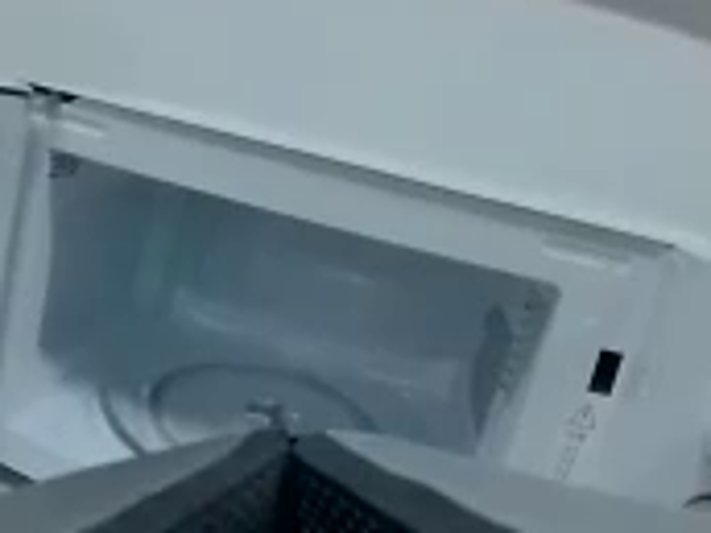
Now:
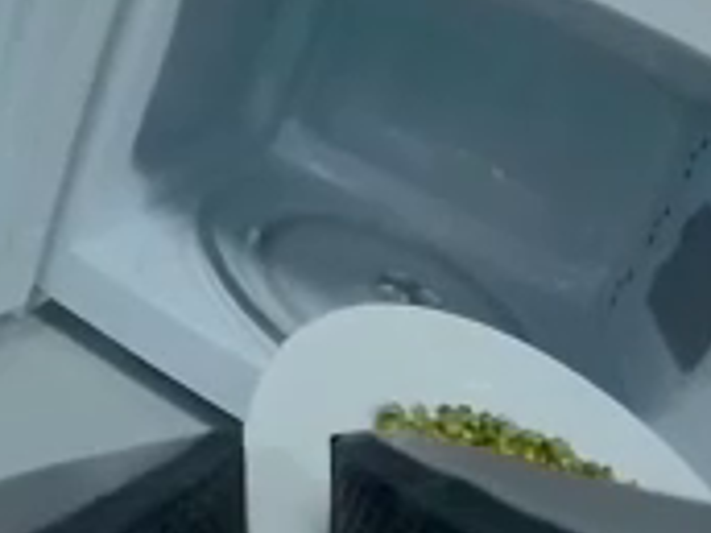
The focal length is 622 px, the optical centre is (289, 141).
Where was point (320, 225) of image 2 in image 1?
[201, 372]
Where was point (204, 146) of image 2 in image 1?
[102, 328]
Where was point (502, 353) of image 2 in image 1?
hidden
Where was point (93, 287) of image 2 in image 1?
[23, 450]
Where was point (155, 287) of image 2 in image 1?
[67, 443]
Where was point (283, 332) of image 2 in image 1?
hidden
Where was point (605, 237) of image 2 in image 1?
[447, 334]
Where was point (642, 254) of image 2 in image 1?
[470, 344]
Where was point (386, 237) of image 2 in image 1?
[262, 371]
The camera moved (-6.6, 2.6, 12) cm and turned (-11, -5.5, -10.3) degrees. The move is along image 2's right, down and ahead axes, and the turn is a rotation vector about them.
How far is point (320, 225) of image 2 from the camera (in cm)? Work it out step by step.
Match in image 1: (201, 372)
Lens distortion: too large to triangulate
Depth by eye ≈ 40.3 cm
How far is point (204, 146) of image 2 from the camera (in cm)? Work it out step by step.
Match in image 1: (102, 328)
Lens distortion: too large to triangulate
Depth by eye ≈ 39.7 cm
